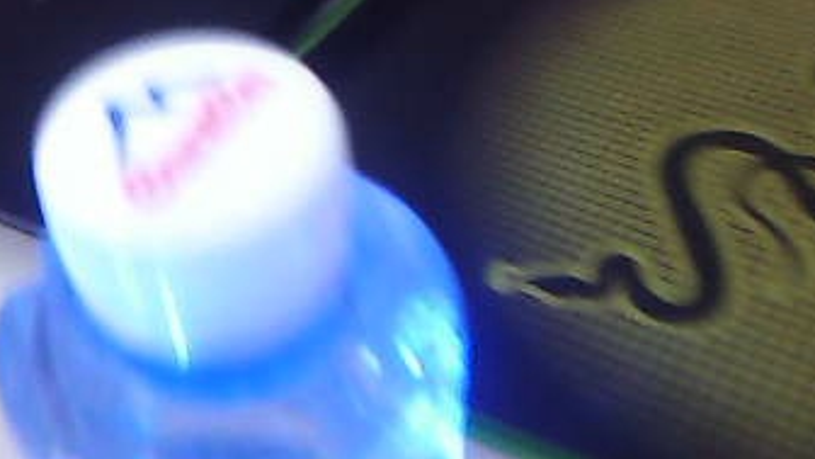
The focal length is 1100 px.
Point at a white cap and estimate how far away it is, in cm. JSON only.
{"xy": [195, 173], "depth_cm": 10.5}
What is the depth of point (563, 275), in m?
0.246
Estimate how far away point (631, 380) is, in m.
0.226
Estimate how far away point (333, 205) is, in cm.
11.1
